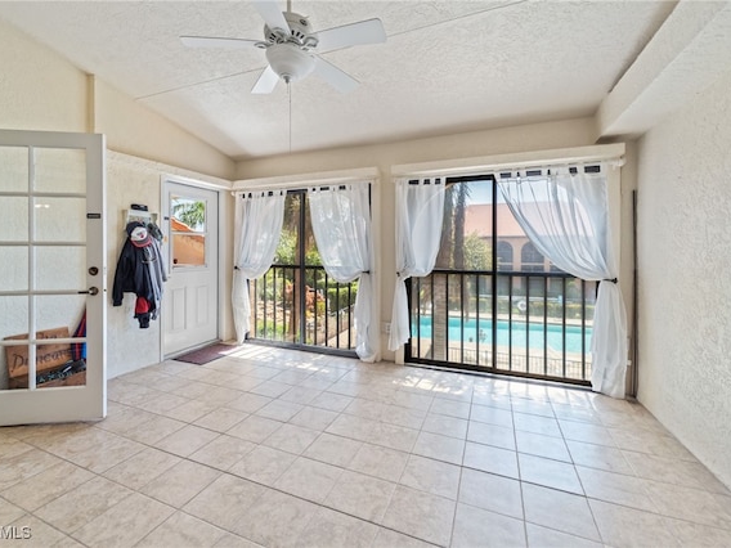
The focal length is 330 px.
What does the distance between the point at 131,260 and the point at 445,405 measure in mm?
3109

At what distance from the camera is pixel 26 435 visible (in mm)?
2079

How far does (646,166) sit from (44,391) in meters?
4.77

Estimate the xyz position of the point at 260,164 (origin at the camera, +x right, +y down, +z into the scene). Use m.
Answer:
(-1.37, -1.42, 4.25)

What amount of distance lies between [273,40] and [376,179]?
202cm

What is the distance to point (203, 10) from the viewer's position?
2.08 meters

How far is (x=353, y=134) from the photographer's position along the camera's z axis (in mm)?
3469

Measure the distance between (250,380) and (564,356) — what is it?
119 inches

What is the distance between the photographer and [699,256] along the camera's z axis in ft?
6.88

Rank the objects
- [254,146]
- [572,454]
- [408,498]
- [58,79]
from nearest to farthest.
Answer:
[408,498], [572,454], [58,79], [254,146]

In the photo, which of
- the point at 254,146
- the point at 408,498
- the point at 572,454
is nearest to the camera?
the point at 408,498

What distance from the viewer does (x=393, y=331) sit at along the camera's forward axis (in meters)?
3.49

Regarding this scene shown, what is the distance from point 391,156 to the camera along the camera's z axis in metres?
3.58

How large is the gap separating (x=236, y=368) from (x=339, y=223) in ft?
6.21

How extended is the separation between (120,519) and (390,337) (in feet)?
8.25

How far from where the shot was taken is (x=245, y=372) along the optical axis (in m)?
3.29

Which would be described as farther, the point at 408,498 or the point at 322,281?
the point at 322,281

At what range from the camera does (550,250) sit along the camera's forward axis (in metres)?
3.01

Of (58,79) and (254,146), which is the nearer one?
(58,79)

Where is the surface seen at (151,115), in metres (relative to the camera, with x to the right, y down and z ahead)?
(-2.21, -1.63, 3.33)

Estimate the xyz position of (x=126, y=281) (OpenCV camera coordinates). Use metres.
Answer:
(-2.25, 0.07, 3.04)

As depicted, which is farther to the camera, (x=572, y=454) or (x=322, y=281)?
(x=322, y=281)

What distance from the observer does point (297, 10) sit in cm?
204
